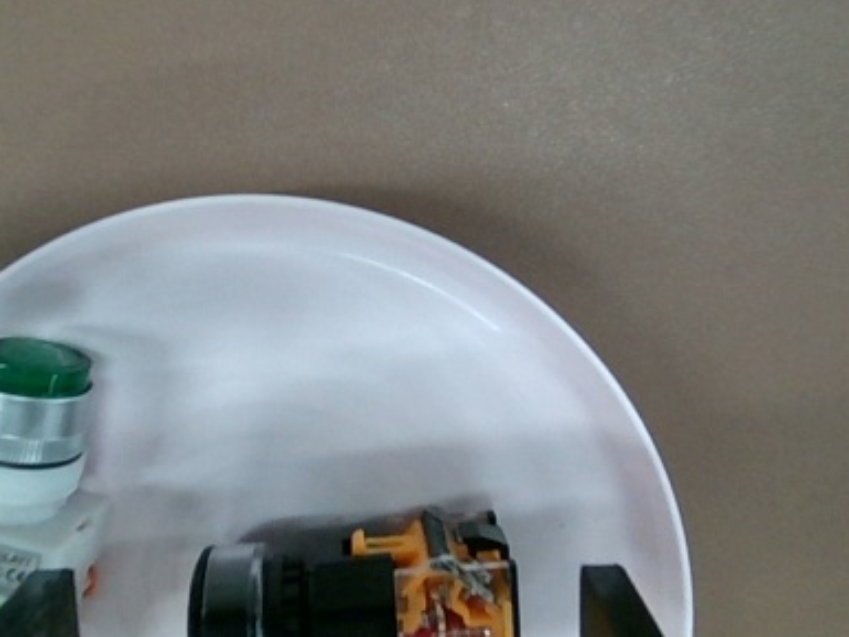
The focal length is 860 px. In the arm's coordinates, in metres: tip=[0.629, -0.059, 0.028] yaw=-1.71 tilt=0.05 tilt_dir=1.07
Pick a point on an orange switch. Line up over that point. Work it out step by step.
Orange switch: at (375, 622)
Where the gripper would land: (343, 508)
Error right in the picture ≈ 0.009 m
Error up in the picture ≈ -0.014 m
Picture right, in the arm's axes = (cos(yaw), sin(yaw)) = (cos(-1.71), sin(-1.71)) = (-0.139, -0.990)
Picture up, in the arm's axes = (-sin(yaw), cos(yaw)) = (0.990, -0.139)
Move = error right × picture right + error up × picture up = 0.009 × (-0.139, -0.990) + (-0.014) × (0.990, -0.139) = (-0.015, -0.007) m
Target = tip + move = (0.629, -0.059) + (-0.015, -0.007) = (0.614, -0.066) m
Length of the move = √((-0.015)² + (-0.007)²) = 0.017 m
Lined up before the move (within 0.02 m)? 0.017 < 0.02, so yes
